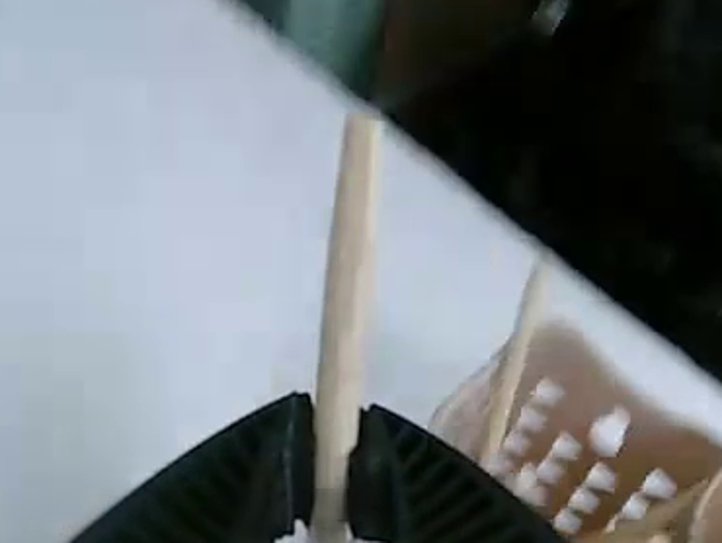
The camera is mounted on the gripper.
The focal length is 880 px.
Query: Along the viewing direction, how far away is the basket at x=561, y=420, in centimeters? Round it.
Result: 29 centimeters
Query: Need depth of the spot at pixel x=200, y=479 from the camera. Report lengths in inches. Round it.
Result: 4 inches
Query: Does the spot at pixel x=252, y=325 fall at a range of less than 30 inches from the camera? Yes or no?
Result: yes
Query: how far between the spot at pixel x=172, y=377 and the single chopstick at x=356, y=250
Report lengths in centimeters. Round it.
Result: 31 centimeters
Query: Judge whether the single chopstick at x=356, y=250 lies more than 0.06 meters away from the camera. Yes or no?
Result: yes
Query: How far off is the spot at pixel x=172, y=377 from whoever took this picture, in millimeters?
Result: 430 millimeters
